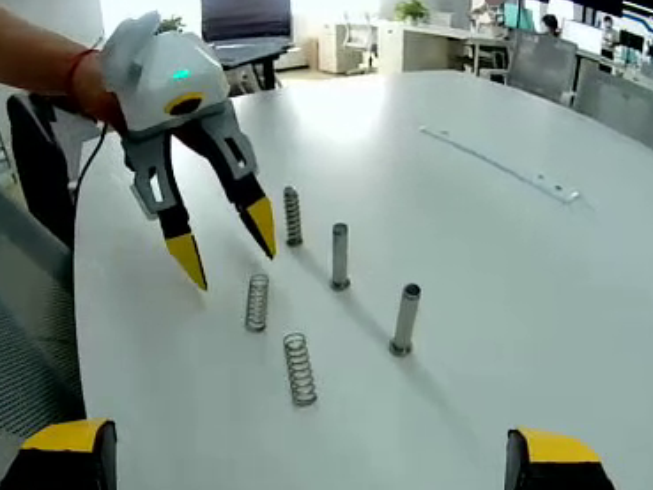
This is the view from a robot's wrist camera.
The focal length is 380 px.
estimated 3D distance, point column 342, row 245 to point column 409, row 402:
12.6 centimeters
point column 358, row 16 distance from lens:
409.7 centimeters
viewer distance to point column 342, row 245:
28.5 centimeters
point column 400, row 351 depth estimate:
25.4 centimeters
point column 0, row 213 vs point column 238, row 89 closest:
point column 0, row 213
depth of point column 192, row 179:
48.5 centimeters
